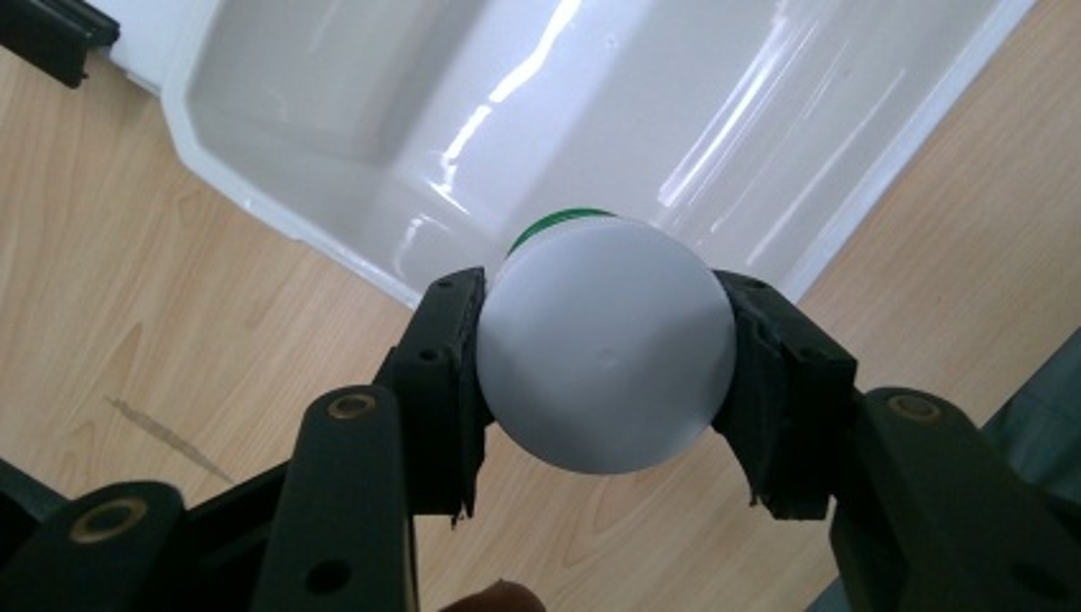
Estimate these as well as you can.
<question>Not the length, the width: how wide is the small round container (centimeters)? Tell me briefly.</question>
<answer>About 4.2 cm across.</answer>
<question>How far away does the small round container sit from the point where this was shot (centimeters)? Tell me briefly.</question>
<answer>About 8.8 cm from the camera.</answer>
